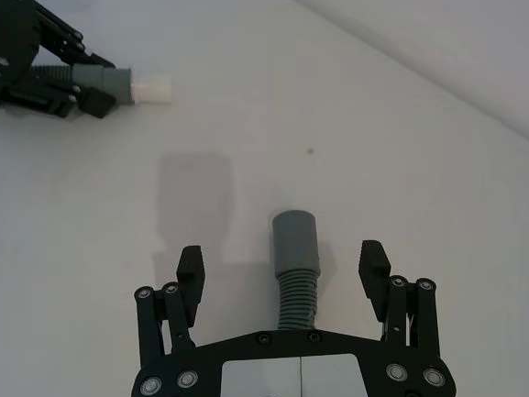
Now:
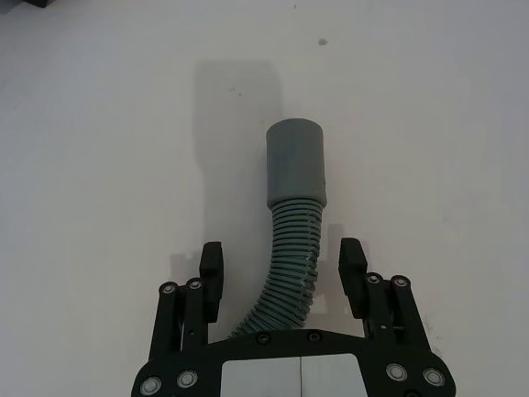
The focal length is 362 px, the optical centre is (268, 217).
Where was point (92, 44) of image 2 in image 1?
[137, 158]
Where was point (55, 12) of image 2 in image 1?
[110, 133]
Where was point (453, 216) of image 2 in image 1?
hidden
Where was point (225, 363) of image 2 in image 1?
on the gripper
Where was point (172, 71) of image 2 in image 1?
[198, 181]
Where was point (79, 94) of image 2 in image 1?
[124, 195]
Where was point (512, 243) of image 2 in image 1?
[458, 322]
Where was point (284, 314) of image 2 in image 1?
hidden
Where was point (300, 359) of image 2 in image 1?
on the gripper
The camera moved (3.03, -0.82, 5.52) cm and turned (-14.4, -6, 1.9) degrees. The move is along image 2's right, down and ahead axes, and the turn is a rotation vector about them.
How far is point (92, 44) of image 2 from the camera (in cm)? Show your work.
In image 1: (137, 158)
Lens distortion: small
Without the rotation = (137, 158) rotated by (14.4, 6, -1.9) degrees = (167, 66)
Disparity in x = 167 - 92 = 75 px
Pixels from centre = 167 - 268 = -101 px
Depth = (focal length * move right - pixels from centre * move ahead) / disparity = (362 * 3.03 - (-101) * 5.52) / 75 = (1096.86 - (-557.52)) / 75 = 1654.38 / 75 = 22.1 cm
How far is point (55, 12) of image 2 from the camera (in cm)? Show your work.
In image 1: (110, 133)
Lens distortion: small
Without the rotation = (110, 133) rotated by (14.4, 6, -1.9) degrees = (137, 40)
Disparity in x = 137 - 55 = 82 px
Pixels from centre = 137 - 268 = -131 px
Depth = (focal length * move right - pixels from centre * move ahead) / disparity = (362 * 3.03 - (-131) * 5.52) / 82 = (1096.86 - (-723.12)) / 82 = 1819.98 / 82 = 22.2 cm
